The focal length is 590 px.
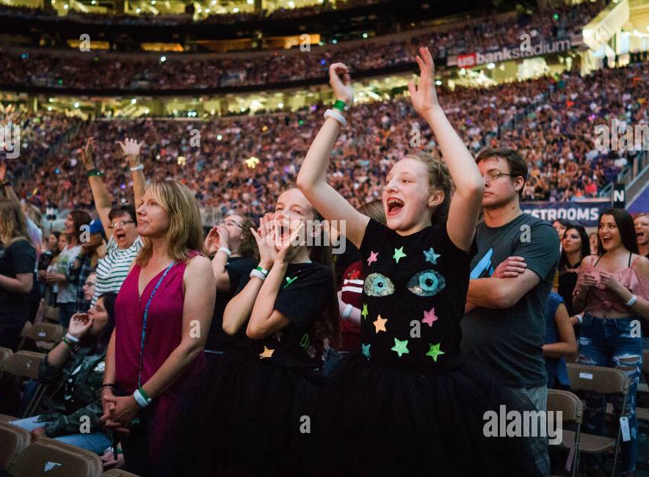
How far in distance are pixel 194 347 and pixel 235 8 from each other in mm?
42270

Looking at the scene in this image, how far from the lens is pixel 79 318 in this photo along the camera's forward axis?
3034 millimetres

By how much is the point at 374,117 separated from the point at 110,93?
1791 centimetres

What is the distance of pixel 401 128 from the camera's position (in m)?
25.4

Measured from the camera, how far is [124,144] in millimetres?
4087

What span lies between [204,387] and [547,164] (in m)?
17.2

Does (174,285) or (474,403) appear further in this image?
(174,285)

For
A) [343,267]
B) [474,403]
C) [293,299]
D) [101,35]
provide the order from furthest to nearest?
[101,35] > [343,267] > [293,299] > [474,403]

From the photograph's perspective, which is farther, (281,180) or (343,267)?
(281,180)

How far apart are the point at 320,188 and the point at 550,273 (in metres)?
1.08

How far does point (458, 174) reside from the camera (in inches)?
72.7

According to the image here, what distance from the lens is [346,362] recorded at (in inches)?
81.2

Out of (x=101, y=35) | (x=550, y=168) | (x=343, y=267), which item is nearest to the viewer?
(x=343, y=267)

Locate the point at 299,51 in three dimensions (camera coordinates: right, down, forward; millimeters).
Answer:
(-1598, -11579, 37361)

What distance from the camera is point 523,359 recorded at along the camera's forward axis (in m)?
2.46

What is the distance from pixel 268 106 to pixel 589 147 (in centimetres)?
2501

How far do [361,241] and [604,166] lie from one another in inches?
644

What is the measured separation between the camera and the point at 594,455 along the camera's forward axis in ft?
11.9

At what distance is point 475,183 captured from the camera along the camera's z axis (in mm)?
1819

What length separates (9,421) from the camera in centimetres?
313

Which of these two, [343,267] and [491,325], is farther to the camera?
[343,267]

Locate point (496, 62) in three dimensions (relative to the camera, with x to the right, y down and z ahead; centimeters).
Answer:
(785, -805, 2787)

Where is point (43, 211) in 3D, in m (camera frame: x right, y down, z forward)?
(-12.01, -1.14, 25.09)
